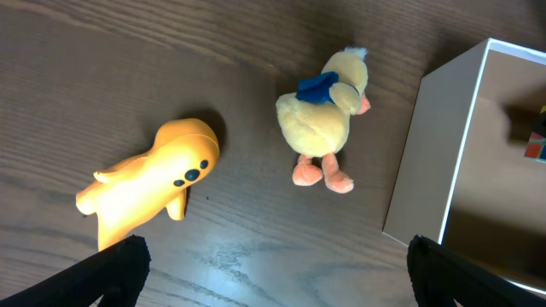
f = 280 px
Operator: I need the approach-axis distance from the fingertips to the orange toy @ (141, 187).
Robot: 0.136m
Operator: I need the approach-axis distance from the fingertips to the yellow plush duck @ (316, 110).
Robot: 0.177m
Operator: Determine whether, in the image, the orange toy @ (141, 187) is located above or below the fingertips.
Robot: Above
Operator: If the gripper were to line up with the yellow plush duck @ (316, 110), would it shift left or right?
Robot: Right
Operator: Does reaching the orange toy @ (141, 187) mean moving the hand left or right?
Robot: Left
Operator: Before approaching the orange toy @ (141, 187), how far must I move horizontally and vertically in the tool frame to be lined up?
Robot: Left by 0.119m, down by 0.063m
